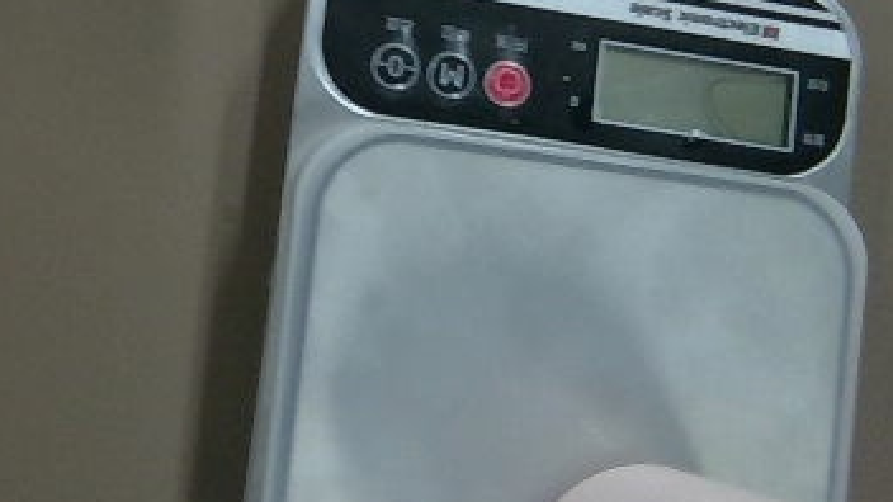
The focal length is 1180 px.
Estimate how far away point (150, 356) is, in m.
0.31
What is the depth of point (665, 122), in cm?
30.6
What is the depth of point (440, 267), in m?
0.28
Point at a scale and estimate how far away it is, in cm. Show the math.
Location: (506, 346)
Opposite edges: (271, 301), (855, 373)
Size in pixels = sqrt((855 - 271)^2 + (373 - 301)^2) = 588 px
Physical size ≈ 14.5 cm
Depth = focal length * physical size / size in pixels = 1180 * 14.5 / 588 = 29.1 cm
